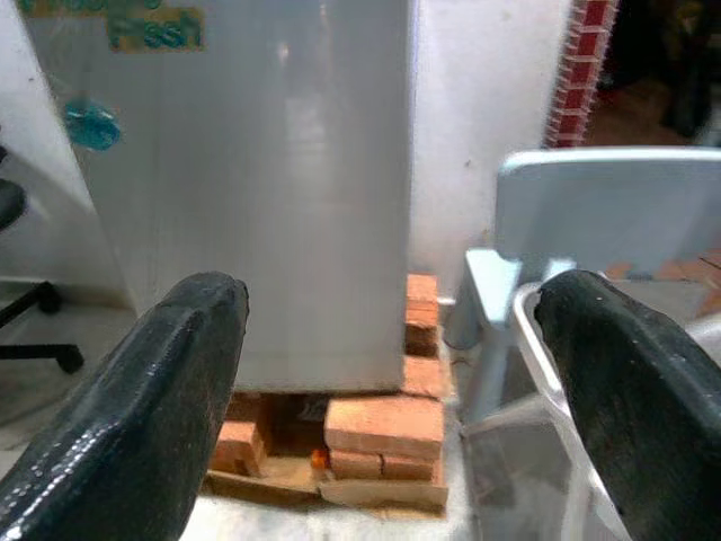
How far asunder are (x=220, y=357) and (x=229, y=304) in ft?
0.033

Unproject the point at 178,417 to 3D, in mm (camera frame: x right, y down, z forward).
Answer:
(-26, 22, 66)

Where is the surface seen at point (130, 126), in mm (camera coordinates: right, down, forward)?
(-276, -166, 543)

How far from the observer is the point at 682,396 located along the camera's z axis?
0.200 feet

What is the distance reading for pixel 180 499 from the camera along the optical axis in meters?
0.070

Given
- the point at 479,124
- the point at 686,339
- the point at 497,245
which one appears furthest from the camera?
the point at 479,124

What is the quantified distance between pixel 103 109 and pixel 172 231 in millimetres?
172

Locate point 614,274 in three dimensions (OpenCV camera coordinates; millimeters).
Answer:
(410, 16, 724)

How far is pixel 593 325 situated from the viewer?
0.265 feet

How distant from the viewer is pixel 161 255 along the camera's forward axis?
652 mm

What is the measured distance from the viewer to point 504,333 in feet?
2.597

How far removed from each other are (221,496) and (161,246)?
1.676ft

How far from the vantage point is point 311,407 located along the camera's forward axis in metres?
0.994

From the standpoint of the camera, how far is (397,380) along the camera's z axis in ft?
2.606

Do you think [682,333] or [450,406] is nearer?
[682,333]

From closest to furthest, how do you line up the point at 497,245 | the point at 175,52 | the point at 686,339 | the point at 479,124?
the point at 686,339 → the point at 175,52 → the point at 497,245 → the point at 479,124

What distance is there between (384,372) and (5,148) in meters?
1.058

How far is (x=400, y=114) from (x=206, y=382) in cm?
48.5

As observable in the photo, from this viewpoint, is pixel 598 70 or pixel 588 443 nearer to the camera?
pixel 588 443

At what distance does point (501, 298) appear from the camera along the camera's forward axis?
841mm

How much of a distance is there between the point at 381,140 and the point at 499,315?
16.83 inches

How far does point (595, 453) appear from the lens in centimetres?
8.1

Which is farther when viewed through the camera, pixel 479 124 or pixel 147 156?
pixel 479 124
